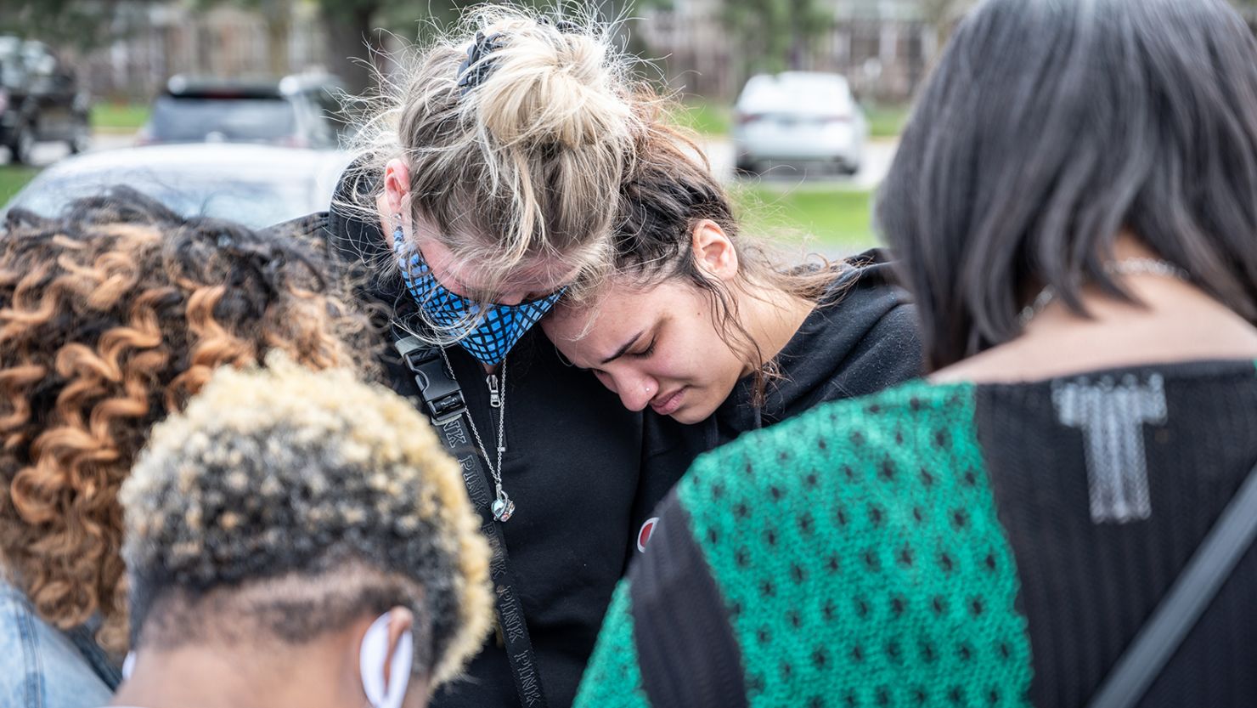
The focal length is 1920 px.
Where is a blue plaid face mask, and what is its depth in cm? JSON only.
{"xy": [466, 311], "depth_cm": 162.3}
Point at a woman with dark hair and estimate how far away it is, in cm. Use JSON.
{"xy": [727, 319], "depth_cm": 172.9}
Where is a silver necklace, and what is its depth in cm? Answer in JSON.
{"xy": [494, 471], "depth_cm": 164.6}
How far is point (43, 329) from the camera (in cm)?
124.8
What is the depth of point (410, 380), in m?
1.637
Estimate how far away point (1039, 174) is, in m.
1.144
